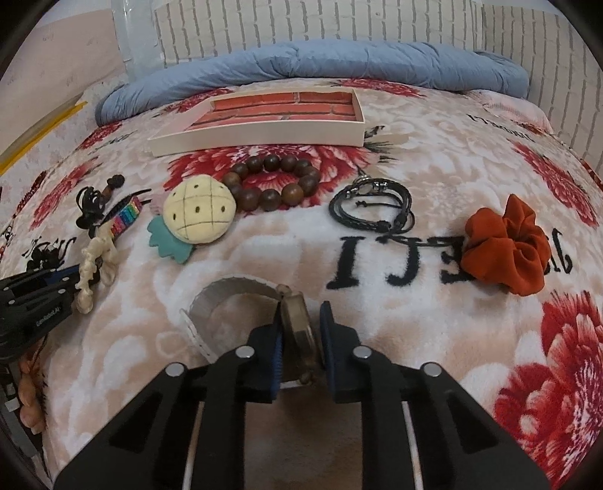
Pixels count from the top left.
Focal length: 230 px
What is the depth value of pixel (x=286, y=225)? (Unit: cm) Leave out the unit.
18

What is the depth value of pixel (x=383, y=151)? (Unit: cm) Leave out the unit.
26

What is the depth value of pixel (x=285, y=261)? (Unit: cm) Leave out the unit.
16

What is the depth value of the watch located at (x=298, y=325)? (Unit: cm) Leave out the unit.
9

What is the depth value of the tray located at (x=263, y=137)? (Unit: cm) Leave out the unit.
28

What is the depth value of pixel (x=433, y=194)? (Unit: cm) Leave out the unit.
20

